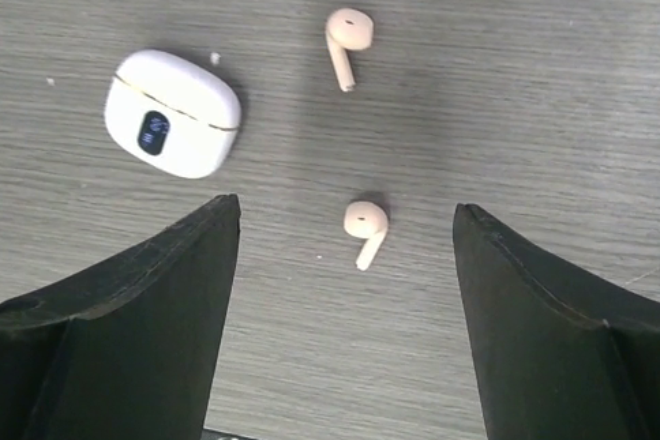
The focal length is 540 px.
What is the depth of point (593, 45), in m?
0.196
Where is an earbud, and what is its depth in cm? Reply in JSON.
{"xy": [349, 26], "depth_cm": 19.7}
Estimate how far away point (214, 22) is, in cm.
21.8
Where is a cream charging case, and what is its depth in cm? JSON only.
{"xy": [171, 113], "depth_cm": 20.6}
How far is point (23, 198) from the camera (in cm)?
25.6
